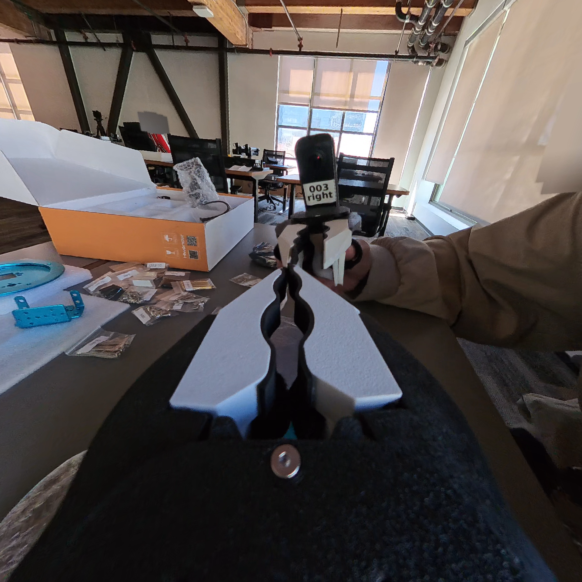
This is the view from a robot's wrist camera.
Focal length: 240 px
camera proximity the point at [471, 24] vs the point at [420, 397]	The point at [420, 397]
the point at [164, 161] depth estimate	98 in
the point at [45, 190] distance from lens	19 in
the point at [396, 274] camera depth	14 in
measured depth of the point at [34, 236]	95 in
